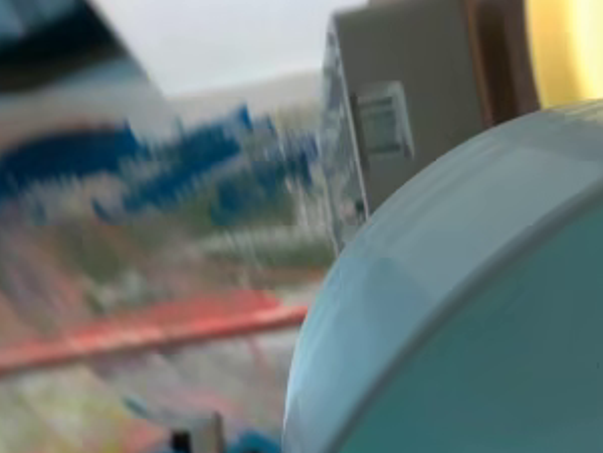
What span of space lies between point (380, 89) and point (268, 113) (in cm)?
71.7

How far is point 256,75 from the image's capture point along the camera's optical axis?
1.15 metres

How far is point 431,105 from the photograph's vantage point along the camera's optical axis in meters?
0.51

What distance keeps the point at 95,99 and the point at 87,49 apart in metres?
0.09

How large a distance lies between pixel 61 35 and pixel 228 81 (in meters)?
0.32

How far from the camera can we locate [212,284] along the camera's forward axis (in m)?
1.19

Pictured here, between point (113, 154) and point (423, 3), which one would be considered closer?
point (423, 3)

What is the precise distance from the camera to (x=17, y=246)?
1.19m

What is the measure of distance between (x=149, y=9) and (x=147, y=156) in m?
0.38

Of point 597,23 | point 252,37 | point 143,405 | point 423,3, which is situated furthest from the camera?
point 143,405

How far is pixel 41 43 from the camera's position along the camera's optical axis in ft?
3.88

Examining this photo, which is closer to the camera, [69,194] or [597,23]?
[597,23]

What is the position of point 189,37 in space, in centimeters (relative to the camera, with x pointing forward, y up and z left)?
(96.5, 27.6, 16.5)

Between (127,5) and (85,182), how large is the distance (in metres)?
0.44

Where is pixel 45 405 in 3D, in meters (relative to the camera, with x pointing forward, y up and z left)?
(1.155, -0.328, 0.470)

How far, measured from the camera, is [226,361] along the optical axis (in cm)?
117.0

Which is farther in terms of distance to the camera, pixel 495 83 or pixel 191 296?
pixel 191 296

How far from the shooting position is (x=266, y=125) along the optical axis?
121.2 centimetres

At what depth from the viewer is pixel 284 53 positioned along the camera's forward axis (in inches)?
42.68

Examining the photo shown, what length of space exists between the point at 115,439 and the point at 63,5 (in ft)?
2.58

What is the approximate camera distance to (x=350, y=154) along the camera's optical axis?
1.805ft

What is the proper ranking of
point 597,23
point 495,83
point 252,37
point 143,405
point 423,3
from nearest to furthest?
point 597,23, point 495,83, point 423,3, point 252,37, point 143,405

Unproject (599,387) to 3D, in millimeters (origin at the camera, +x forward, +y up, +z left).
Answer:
(134, -33, -61)
